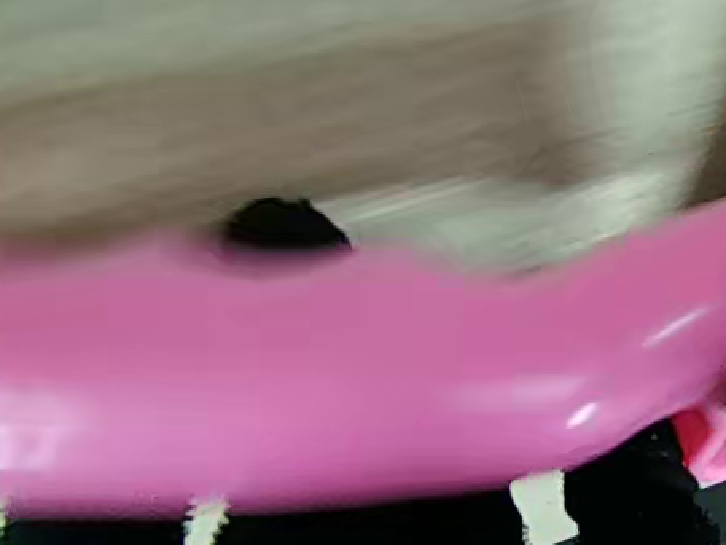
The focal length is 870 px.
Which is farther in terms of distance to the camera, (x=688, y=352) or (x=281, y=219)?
(x=281, y=219)

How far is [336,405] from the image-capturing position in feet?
0.248

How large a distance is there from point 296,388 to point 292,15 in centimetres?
3.8

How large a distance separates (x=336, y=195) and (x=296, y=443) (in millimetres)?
44

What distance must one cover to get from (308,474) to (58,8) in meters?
0.045

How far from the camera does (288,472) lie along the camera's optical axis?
0.077 m

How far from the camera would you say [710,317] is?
0.077 meters

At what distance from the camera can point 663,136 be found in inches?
4.72

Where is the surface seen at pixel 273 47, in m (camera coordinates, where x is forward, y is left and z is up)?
(0.093, 0.008, 0.022)

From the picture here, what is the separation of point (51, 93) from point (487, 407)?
0.166 ft

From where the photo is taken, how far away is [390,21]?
0.094m

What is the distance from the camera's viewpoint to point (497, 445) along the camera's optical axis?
77 mm

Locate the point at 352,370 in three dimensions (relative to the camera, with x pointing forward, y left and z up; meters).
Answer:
(0.076, 0.001, -0.008)

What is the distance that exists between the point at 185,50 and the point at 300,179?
23 millimetres

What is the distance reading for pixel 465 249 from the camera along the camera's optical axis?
13.1 cm

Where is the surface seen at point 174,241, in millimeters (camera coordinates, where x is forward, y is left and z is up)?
(114, 21, 3)

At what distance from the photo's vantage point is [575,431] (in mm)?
78

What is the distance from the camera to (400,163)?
4.40 inches
